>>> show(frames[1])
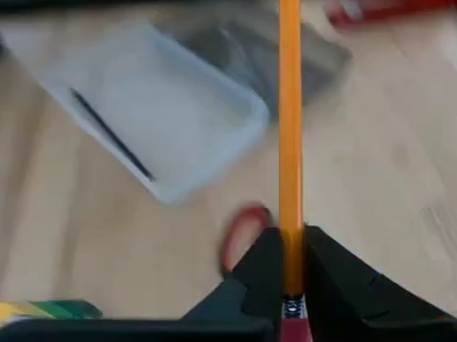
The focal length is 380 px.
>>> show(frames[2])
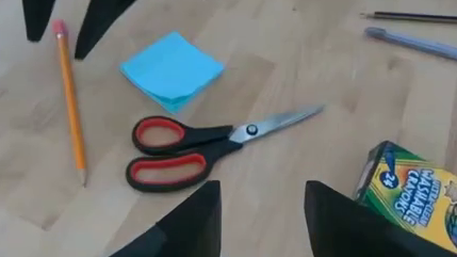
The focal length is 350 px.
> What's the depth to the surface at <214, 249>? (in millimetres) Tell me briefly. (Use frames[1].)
Around 298 mm.
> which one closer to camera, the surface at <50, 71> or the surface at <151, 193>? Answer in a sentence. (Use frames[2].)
The surface at <151, 193> sits closer.
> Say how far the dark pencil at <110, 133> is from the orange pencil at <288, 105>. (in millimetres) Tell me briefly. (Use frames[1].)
Around 298 mm.
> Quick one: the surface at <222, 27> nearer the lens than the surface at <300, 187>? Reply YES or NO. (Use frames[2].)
NO
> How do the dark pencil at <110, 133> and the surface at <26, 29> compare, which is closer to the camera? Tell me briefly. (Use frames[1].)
Should be the dark pencil at <110, 133>.
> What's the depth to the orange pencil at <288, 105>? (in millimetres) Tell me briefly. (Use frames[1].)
111 mm or so.
